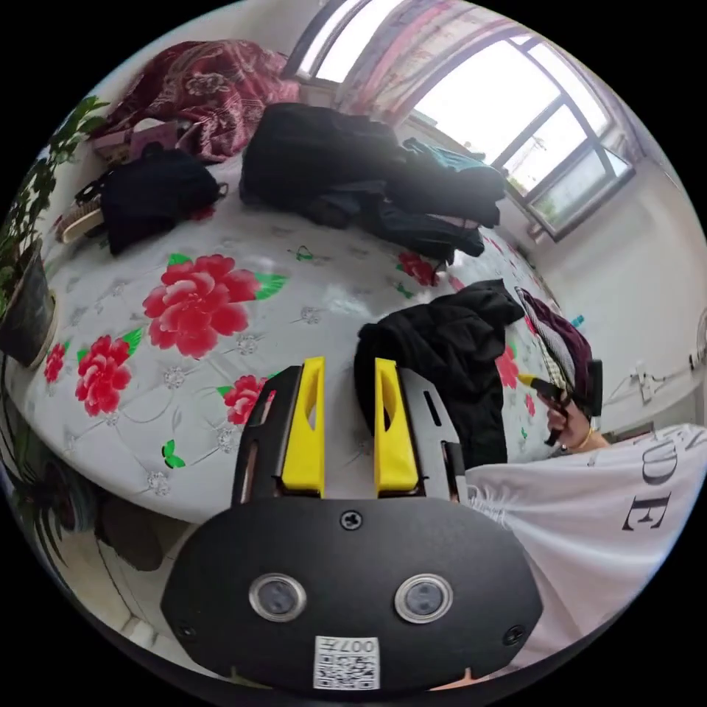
Question: camera to the surface at [210, 269] distance pls
[inches]
Answer: 11.7 in.

Question: Which would the camera see as farther away: the surface at [274, 345] or the surface at [492, 237]?
Answer: The surface at [492, 237].

Question: How far away from the viewer does the surface at [504, 419] sit? [inches]
Answer: 17.7 in.

Question: what is distance between the surface at [504, 419] and the surface at [492, 237]
[inches]
Answer: 62.0 in.

Question: If I'm looking through this camera, how far away is the surface at [221, 389]? [inches]
Answer: 9.6 in.

Question: If I'm looking through this camera, how far away is the surface at [241, 290]? [inches]
Answer: 12.1 in.

